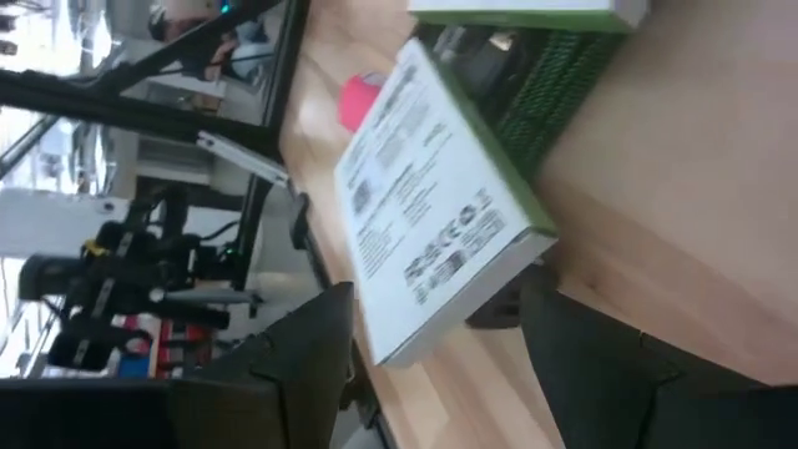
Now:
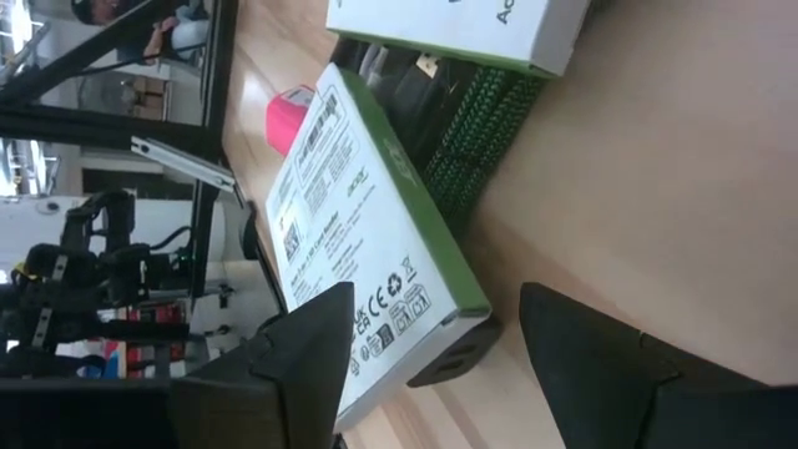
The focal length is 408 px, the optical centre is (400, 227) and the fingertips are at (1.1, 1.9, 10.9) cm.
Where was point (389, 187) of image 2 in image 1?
[467, 132]
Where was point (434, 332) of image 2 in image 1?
[505, 251]
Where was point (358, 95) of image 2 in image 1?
[437, 62]
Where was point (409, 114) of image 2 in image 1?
[481, 84]
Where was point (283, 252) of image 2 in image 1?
[350, 210]
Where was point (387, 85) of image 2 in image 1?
[459, 62]
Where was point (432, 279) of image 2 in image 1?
[507, 203]
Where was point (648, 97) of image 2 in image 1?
[721, 52]
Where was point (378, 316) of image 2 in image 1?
[449, 245]
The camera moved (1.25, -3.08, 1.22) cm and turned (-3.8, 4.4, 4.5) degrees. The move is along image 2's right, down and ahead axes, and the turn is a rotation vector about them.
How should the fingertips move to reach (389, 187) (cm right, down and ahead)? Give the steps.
Same point in image 1: (467, 132)
Lens distortion: small
With the camera's turn undone = (467, 132) rotated by (3.8, -4.4, -4.5) degrees = (427, 100)
Disparity in y = 100 − 187 = -87 px
Pixels from centre = 100 − 227 = -127 px
Depth = (focal length × move down − pixels from centre × move ahead) ÷ disparity = (408 × (-3.08) − (-127) × 1.22) ÷ (-87) = (-1256.64 − (-154.94)) ÷ (-87) = -1101.7 ÷ (-87) = 12.7 cm
Right of the camera = (x − centre x) × depth ÷ focal length = (389 − 400) × 12.7 ÷ 408 = -0.3 cm
Down from the camera = (y − centre y) × depth ÷ focal length = (187 − 227) × 12.7 ÷ 408 = -1.2 cm
Offset = (right, down, depth) − fingertips = (-0.3, -1.2, 12.7) − (1.1, 1.9, 10.9) = (-1.4, -3.1, 1.8) cm
Between the fingers? no
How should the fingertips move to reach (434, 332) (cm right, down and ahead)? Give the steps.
Same point in image 1: (505, 251)
Lens distortion: small
With the camera's turn undone = (505, 251) rotated by (3.8, -4.4, -4.5) degrees = (473, 217)
Disparity in y = 217 − 332 = -115 px
Pixels from centre = 217 − 227 = -10 px
Depth = (focal length × move down − pixels from centre × move ahead) ÷ disparity = (408 × (-3.08) − (-10) × 1.22) ÷ (-115) = (-1256.64 − (-12.2)) ÷ (-115) = -1244.44 ÷ (-115) = 10.8 cm
Right of the camera = (x − centre x) × depth ÷ focal length = (434 − 400) × 10.8 ÷ 408 = 0.9 cm
Down from the camera = (y − centre y) × depth ÷ focal length = (332 − 227) × 10.8 ÷ 408 = 2.8 cm
Offset = (right, down, depth) − fingertips = (0.9, 2.8, 10.8) − (1.1, 1.9, 10.9) = (-0.2, 0.9, -0.1) cm
Between the fingers? yes
